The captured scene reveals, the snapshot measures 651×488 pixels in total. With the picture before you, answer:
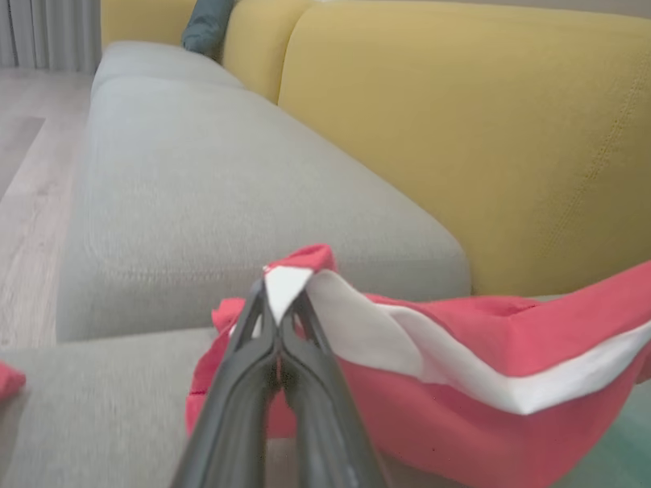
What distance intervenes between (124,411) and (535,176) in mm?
588

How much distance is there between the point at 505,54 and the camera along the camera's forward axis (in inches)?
25.41

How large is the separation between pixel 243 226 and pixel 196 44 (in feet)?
6.218

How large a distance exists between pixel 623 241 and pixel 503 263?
0.168 metres

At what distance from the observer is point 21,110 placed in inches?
70.74

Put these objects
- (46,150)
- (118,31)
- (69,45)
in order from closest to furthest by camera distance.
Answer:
(46,150), (118,31), (69,45)

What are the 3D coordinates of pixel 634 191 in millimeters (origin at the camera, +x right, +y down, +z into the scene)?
(410, -70, 566)

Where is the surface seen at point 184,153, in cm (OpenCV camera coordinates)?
(-23.0, -14.9, 62.7)

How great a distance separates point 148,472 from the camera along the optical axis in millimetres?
180

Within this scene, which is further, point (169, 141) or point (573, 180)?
point (169, 141)

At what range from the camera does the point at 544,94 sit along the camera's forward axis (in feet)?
1.908

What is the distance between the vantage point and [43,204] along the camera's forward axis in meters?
1.084

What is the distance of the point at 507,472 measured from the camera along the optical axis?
18.5 cm

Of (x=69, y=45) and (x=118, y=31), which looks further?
(x=69, y=45)

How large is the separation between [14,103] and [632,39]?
248.7cm

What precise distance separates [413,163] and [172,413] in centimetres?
68.5

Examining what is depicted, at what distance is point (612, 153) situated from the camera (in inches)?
20.95

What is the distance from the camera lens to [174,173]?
0.553 m

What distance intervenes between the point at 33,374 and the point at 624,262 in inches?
30.51

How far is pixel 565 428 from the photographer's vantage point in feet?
0.635

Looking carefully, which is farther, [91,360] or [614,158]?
[614,158]

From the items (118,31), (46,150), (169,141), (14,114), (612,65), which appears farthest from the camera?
(118,31)

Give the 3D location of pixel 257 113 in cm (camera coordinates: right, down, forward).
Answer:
(-17.7, -34.0, 101.5)
